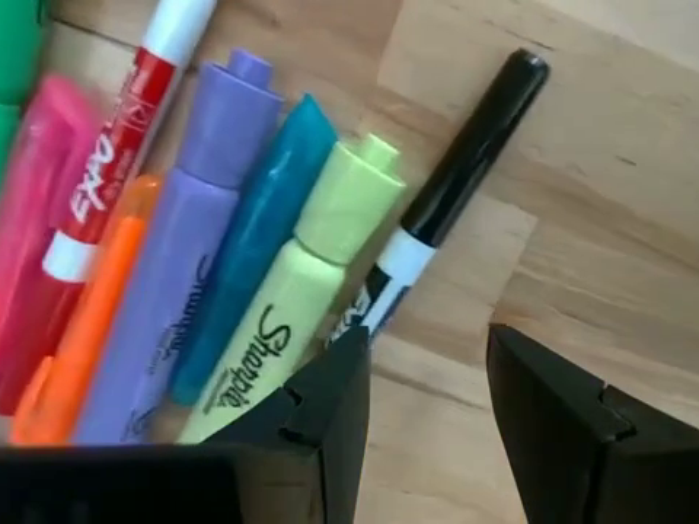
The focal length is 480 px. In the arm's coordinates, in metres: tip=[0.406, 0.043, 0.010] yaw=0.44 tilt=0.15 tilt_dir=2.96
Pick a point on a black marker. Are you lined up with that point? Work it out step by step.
Black marker: at (436, 208)
Spot straight below the gripper: (437, 319)
Error right in the picture ≈ -0.002 m
Error up in the picture ≈ 0.029 m
Picture right, in the arm's axes = (cos(yaw), sin(yaw)) = (cos(0.44), sin(0.44)) = (0.905, 0.426)
Picture up, in the arm's axes = (-sin(yaw), cos(yaw)) = (-0.426, 0.905)
Move = error right × picture right + error up × picture up = -0.002 × (0.905, 0.426) + 0.029 × (-0.426, 0.905) = (-0.014, 0.025) m
Goal = tip + move = (0.406, 0.043) + (-0.014, 0.025) = (0.392, 0.068) m
Distance to move = √((-0.014)² + 0.025²) = 0.029 m
Lined up (within 0.02 m)? 0.029 ≥ 0.02, so no
